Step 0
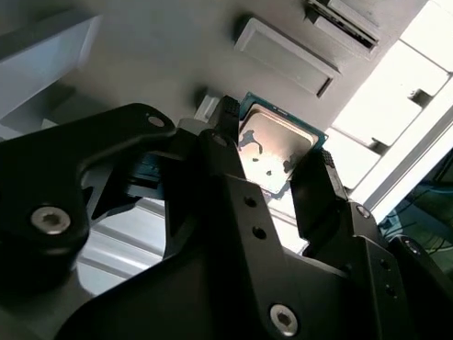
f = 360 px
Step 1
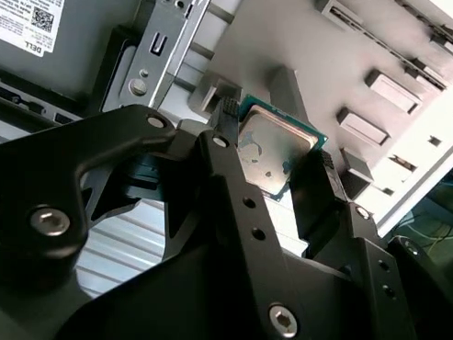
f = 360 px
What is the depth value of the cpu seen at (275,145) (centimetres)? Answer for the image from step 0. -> 14.6 cm
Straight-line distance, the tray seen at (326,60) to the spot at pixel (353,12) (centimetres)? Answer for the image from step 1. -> 5.4 cm
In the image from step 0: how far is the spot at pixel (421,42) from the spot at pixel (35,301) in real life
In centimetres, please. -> 21.8 cm
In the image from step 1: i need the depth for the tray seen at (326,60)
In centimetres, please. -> 34.9 cm
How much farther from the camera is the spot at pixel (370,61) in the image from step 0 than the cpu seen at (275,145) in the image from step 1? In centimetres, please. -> 4.7 cm
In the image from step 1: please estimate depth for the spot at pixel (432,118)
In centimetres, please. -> 38.0 cm
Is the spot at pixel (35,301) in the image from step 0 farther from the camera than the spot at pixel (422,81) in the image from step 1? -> No
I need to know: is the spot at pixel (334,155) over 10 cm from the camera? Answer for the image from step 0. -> Yes
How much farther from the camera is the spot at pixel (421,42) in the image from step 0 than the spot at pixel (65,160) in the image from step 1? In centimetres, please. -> 11.7 cm
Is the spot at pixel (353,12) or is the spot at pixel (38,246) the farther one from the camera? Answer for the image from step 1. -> The spot at pixel (353,12)
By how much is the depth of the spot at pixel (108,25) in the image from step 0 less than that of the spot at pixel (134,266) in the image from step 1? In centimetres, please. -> 32.0 cm
